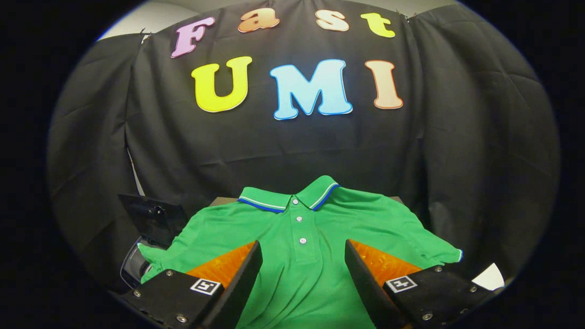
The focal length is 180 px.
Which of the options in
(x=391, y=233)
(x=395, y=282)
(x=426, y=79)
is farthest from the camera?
(x=426, y=79)

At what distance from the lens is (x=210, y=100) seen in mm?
770

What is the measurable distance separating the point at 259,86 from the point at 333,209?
0.739m

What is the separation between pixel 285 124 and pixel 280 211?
1.939ft

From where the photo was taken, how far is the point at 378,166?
2.714ft

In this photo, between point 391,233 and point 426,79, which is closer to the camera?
point 391,233

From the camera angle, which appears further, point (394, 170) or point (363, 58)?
point (394, 170)

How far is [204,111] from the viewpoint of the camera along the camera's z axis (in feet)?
2.550

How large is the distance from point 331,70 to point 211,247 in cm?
86.1

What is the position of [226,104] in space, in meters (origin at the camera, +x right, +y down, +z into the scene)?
(-0.326, -0.335, 0.784)

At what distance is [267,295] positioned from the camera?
0.135m

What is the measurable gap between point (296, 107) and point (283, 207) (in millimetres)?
614

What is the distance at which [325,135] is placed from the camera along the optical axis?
0.803 m

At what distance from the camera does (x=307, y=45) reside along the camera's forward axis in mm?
675

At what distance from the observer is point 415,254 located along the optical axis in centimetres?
15.6

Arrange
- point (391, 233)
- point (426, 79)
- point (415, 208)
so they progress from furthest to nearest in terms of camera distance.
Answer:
point (415, 208) → point (426, 79) → point (391, 233)

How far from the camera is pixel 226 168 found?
0.847 m

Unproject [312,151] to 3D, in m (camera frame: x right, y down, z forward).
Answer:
(0.092, -0.069, 0.830)

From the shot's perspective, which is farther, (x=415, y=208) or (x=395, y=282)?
(x=415, y=208)

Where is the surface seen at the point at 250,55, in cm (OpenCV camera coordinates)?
(-22.3, -62.8, 71.3)

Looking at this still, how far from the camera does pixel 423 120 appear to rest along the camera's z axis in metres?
0.699

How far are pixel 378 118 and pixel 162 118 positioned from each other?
1110mm

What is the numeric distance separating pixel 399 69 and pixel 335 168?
698mm
